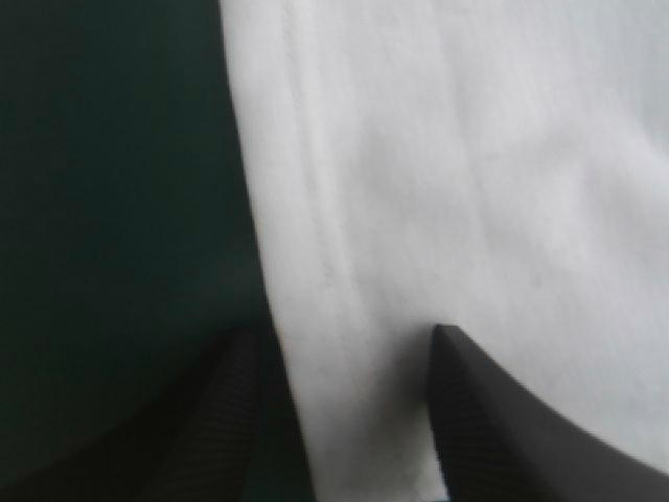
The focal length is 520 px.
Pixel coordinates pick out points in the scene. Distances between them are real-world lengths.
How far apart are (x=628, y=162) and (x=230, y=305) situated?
0.311 feet

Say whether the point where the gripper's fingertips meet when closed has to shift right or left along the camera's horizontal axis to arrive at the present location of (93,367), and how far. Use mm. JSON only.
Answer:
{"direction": "left", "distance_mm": 53}

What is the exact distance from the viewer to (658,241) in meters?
0.12

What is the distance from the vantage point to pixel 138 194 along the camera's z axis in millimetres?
110

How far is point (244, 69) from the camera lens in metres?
0.11

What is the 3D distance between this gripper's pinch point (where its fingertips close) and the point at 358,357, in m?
0.007

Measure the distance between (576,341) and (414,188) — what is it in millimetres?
52

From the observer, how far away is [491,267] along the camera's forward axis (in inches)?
4.63

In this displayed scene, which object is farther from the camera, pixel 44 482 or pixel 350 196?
pixel 350 196

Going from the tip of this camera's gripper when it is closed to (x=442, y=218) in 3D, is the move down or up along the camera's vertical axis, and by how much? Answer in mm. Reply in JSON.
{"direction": "up", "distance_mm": 34}

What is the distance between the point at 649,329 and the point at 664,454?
0.03 metres

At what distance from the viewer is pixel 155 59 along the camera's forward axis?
0.11 m

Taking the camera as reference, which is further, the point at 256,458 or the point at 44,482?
the point at 256,458

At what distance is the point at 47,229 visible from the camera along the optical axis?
11.0cm

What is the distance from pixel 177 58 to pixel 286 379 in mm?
73

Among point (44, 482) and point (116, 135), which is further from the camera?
point (116, 135)

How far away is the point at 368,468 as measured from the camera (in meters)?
0.12

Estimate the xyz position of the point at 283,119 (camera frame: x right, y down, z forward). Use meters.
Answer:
(-0.011, -0.023, 0.111)

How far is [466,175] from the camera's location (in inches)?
4.56

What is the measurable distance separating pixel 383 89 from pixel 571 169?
46 mm

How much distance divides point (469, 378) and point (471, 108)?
2.29 inches

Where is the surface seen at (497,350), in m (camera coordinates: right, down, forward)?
(0.037, 0.028, 0.119)

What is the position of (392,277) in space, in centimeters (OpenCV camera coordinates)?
(1.3, 1.1, 11.6)

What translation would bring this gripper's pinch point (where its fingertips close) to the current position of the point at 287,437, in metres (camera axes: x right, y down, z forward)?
(-0.012, 0.015, -0.006)

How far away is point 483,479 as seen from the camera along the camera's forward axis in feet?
0.27
